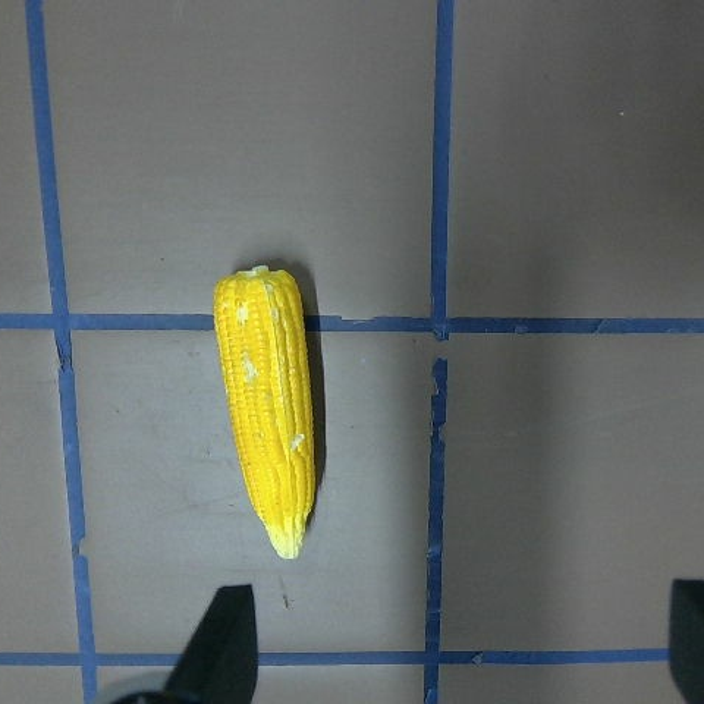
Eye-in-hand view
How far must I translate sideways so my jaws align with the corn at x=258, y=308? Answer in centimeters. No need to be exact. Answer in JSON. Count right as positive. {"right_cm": -10}
